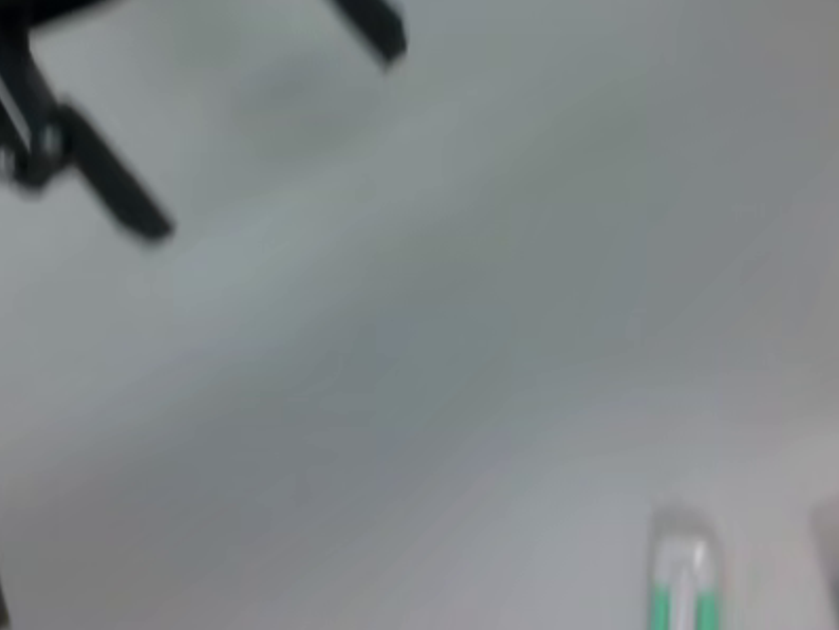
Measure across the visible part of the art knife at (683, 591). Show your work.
Actual size ~ 1.7 cm
Edge pixels: (647, 591), (721, 591)
Size in pixels = 721 - 647 = 74 px
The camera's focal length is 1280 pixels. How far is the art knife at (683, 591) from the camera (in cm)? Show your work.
Distance from the camera = focal length * actual size / size in pixels = 1280 * 1.7 / 74 = 29.4 cm
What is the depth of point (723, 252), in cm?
33.3
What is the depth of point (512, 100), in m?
0.367
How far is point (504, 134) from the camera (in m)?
0.364
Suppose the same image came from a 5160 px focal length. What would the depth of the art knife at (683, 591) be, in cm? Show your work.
Distance from the camera = focal length * actual size / size in pixels = 5160 * 1.7 / 74 = 118.5 cm
